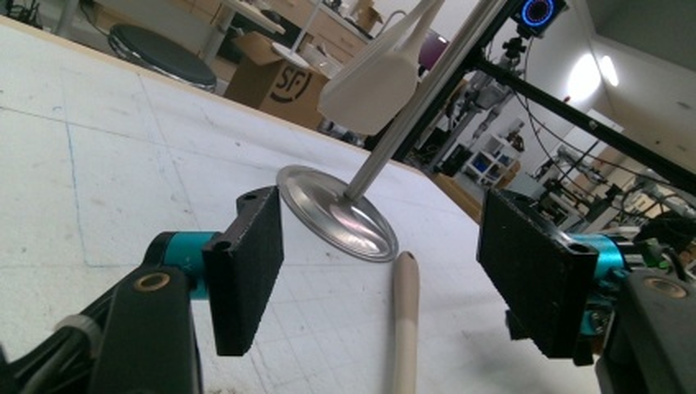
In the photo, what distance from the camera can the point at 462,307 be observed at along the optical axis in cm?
36.0

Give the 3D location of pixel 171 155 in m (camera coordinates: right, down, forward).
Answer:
(-0.137, -0.032, 0.276)

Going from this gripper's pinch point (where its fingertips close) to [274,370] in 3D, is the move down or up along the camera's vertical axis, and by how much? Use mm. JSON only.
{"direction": "down", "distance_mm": 80}

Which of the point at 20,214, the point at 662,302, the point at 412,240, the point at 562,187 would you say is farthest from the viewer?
the point at 562,187

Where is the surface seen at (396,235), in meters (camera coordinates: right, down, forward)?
(0.055, 0.044, 0.405)

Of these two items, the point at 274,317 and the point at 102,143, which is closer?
the point at 274,317

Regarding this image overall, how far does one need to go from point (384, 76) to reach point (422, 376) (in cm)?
26.0

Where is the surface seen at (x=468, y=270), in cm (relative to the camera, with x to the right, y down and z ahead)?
(15.6, 9.5, 46.0)

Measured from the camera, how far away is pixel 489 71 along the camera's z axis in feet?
4.316

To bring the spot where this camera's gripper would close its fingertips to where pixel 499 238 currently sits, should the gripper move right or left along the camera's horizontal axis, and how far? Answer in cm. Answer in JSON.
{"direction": "right", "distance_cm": 3.0}

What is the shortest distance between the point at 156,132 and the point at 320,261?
170 mm

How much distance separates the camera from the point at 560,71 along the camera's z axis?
4.583 m

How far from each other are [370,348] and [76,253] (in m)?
0.172

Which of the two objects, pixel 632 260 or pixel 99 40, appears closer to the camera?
pixel 632 260

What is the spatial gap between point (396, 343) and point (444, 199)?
49.2 centimetres

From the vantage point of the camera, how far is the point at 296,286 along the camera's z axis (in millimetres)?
237

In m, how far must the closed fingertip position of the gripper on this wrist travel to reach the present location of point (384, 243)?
0.254

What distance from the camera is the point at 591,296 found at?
7.2 cm

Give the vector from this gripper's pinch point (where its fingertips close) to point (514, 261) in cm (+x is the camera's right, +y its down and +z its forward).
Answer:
(3.1, 0.9, -2.7)

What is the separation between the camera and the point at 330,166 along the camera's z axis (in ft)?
1.539

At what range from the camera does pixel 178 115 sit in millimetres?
333

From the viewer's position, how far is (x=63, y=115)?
237 millimetres

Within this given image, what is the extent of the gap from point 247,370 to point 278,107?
181.7 cm

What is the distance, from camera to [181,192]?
24.5cm

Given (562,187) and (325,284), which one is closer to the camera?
(325,284)

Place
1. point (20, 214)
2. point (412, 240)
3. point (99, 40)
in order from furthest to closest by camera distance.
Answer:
point (99, 40) > point (412, 240) > point (20, 214)

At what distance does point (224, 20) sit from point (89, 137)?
180.6 centimetres
